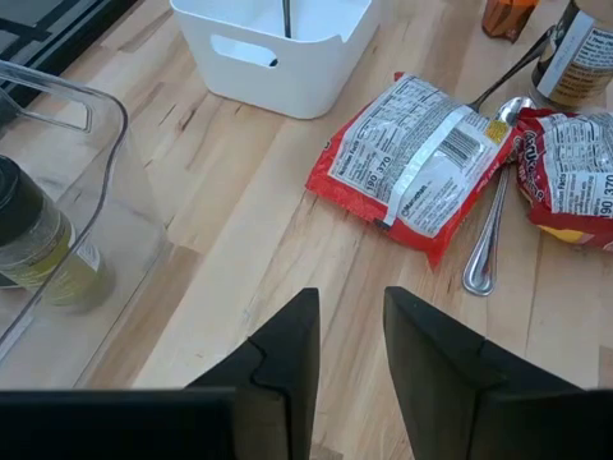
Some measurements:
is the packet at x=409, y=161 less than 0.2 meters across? Yep
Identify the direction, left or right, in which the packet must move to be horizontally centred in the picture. Left
